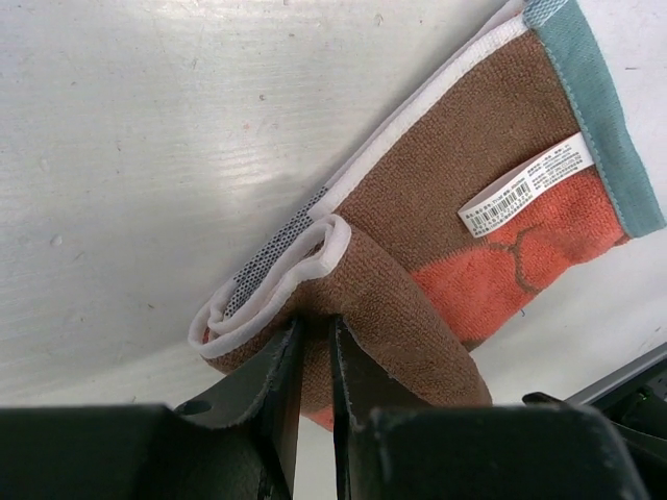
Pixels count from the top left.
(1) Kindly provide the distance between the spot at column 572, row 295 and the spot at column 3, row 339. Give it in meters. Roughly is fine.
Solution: 0.31 m
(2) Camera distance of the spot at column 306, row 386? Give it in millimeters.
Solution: Around 154 mm.
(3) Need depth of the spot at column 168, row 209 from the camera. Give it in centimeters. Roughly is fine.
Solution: Around 13 cm.
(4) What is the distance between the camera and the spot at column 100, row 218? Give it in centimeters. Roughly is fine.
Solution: Close to 12 cm.
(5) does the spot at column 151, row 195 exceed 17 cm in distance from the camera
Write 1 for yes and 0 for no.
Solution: 0
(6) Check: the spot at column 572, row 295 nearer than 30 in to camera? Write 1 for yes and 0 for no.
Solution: 1
